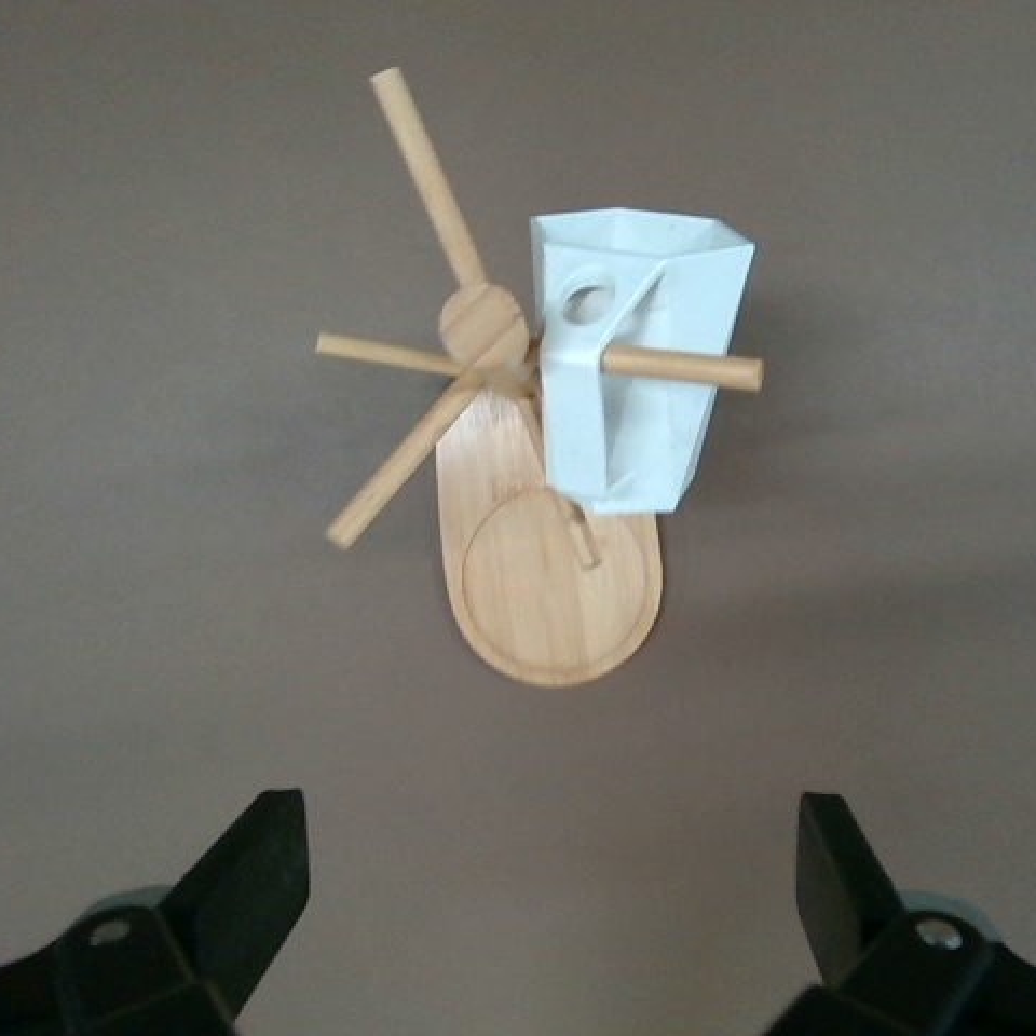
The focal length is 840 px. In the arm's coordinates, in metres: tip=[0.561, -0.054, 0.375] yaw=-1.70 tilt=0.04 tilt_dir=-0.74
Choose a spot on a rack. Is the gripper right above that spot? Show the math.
Rack: at (557, 605)
Where the gripper would land: (574, 594)
Error right in the image ≈ -0.010 m
Error up in the image ≈ -0.006 m
Image right, in the arm's axes = (cos(yaw), sin(yaw)) = (cos(-1.70), sin(-1.70)) = (-0.129, -0.992)
Image up, in the arm's axes = (-sin(yaw), cos(yaw)) = (0.992, -0.129)
Move = error right * image right + error up * image up = -0.010 * (-0.129, -0.992) + (-0.006) * (0.992, -0.129) = (-0.005, 0.011) m
Goal = tip + move = (0.561, -0.054) + (-0.005, 0.011) = (0.556, -0.043) m
Length of the move = sqrt((-0.005)^2 + 0.011^2) = 0.012 m
Lined up (within 0.02 m)? 0.012 < 0.02, so yes
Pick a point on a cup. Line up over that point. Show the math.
Cup: at (642, 421)
Where the gripper would land: (574, 594)
Error right in the image ≈ 0.028 m
Error up in the image ≈ 0.091 m
Image right, in the arm's axes = (cos(yaw), sin(yaw)) = (cos(-1.70), sin(-1.70)) = (-0.129, -0.992)
Image up, in the arm's axes = (-sin(yaw), cos(yaw)) = (0.992, -0.129)
Move = error right * image right + error up * image up = 0.028 * (-0.129, -0.992) + 0.091 * (0.992, -0.129) = (0.087, -0.040) m
Goal = tip + move = (0.561, -0.054) + (0.087, -0.040) = (0.648, -0.094) m
Length of the move = sqrt(0.087^2 + (-0.040)^2) = 0.096 m
Already lined up (within 0.02 m)? 0.096 >= 0.02, so no
